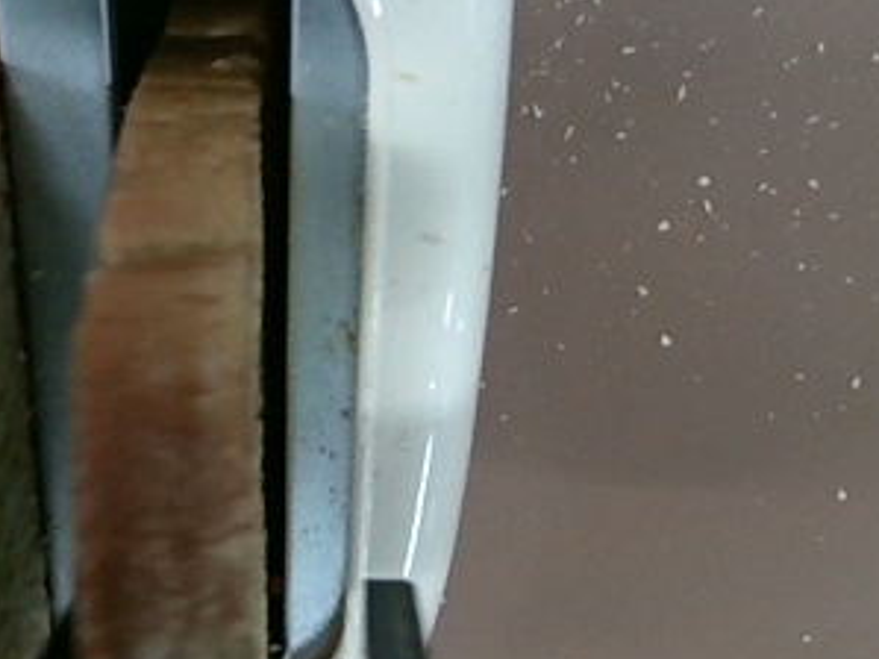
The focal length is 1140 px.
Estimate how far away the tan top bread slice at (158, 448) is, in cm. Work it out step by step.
True size ≈ 1.8 cm
Edge pixels: (77, 448), (260, 448)
Size in the image = 260 - 77 = 183 px
Depth = focal length * true size / size in the image = 1140 * 1.8 / 183 = 11.2 cm
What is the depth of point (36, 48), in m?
0.16
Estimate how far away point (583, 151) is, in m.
0.33
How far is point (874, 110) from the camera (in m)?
0.33
